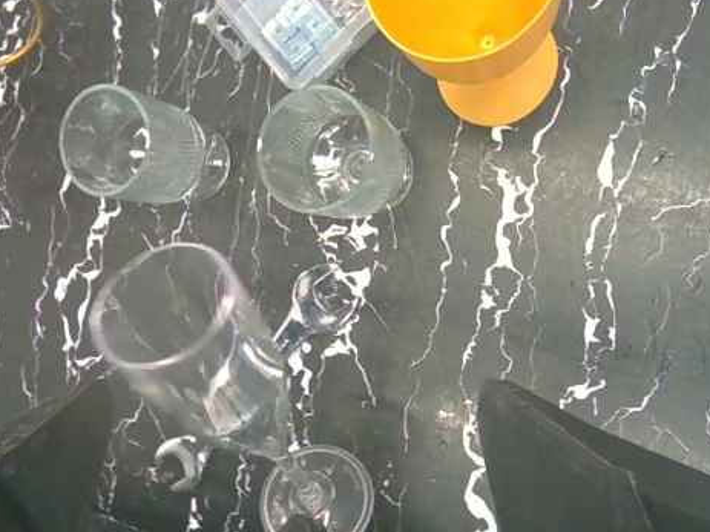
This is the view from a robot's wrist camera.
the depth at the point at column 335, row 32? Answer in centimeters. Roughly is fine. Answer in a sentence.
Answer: The point at column 335, row 32 sits 43 centimeters from the camera.
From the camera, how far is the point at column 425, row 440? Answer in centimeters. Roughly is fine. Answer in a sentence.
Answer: Relative to the camera, the point at column 425, row 440 sits at a depth of 46 centimeters.
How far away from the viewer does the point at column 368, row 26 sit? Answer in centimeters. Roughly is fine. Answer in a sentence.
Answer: The depth of the point at column 368, row 26 is 43 centimeters.
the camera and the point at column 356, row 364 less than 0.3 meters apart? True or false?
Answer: False
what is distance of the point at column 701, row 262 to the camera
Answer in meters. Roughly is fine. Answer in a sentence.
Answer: The camera is separated from the point at column 701, row 262 by 0.41 meters.
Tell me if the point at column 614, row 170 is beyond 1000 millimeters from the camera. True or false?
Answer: False
